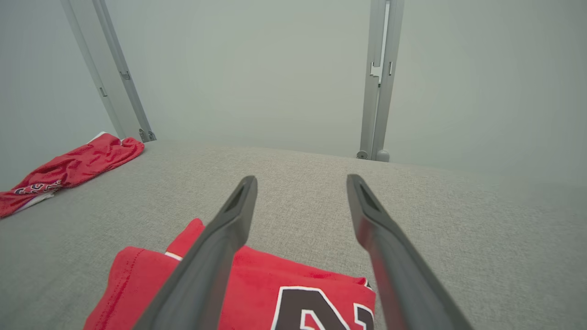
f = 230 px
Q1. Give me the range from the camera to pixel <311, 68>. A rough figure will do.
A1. 23 inches

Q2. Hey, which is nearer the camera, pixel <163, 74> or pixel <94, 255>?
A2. pixel <94, 255>

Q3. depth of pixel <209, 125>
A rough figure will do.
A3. 33 inches

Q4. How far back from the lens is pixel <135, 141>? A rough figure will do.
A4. 21 inches

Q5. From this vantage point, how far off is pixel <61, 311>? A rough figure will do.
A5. 8 inches

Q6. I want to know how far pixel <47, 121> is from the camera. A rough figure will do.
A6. 27 inches

